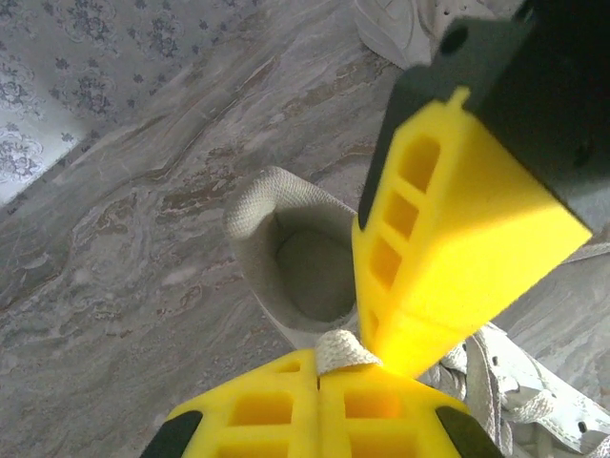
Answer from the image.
Point (87, 362) to point (29, 118), how far?
A. 9.4 centimeters
B. 16.7 centimeters
C. 53.2 centimeters
D. 29.8 centimeters
D.
From point (83, 351), how far is point (146, 268)?
A. 8.4 centimeters
B. 4.9 centimeters
A.
Work out how far point (29, 118) is from the camera's viewpoint.
A. 19.6 centimeters
B. 42.5 centimeters
B.
distance camera point (146, 268)
A. 61.8 centimeters
B. 10.3 centimeters
C. 34.1 centimeters
D. 18.8 centimeters
C.
Point (142, 21) — depth?
A. 29.3 centimeters
B. 45.4 centimeters
B.
What's the distance to point (87, 362) from the camera position?
A. 15.3 centimeters
B. 3.7 centimeters
C. 30.8 centimeters
D. 7.6 centimeters
C.
Between point (79, 89) and point (83, 351), what's closest to the camera?
A. point (83, 351)
B. point (79, 89)
A.
Quick one: depth of point (496, 300)?
A. 8.9 centimeters
B. 4.0 centimeters
C. 42.8 centimeters
D. 19.5 centimeters
A.
